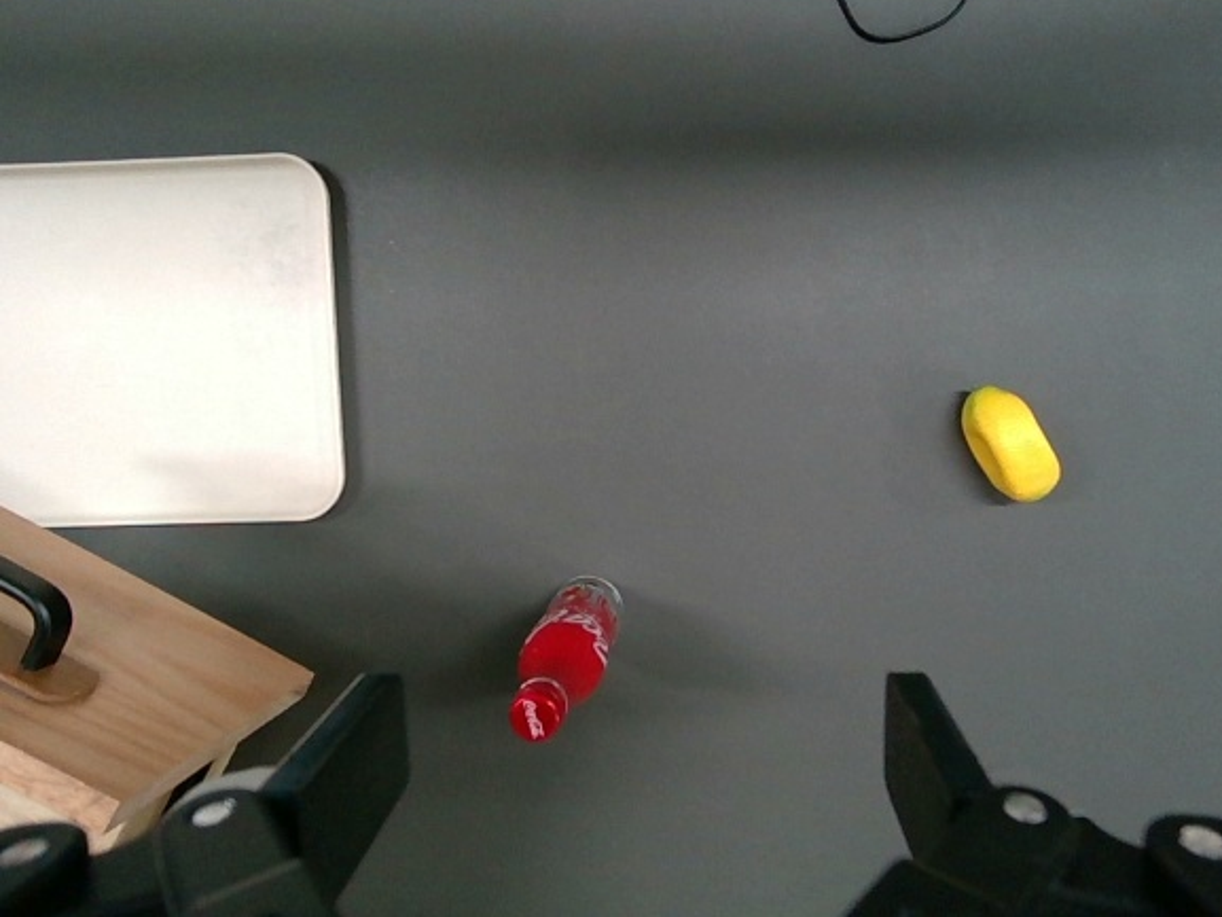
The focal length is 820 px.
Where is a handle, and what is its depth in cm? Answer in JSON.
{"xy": [45, 600], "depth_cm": 33.9}
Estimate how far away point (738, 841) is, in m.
0.621
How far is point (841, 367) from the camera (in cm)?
59.6
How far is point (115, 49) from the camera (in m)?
0.592
